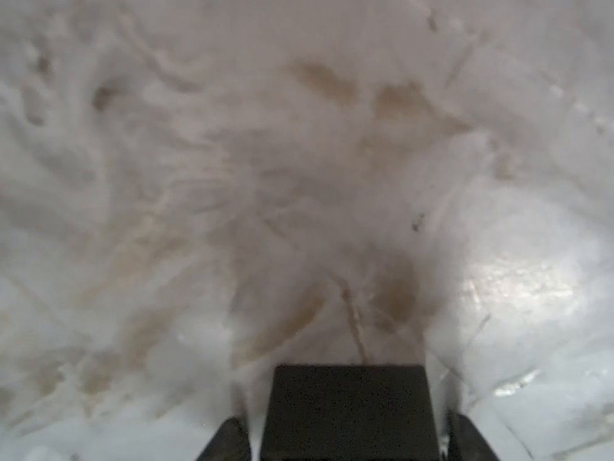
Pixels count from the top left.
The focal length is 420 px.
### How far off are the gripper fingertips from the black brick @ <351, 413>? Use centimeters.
2.0 centimeters

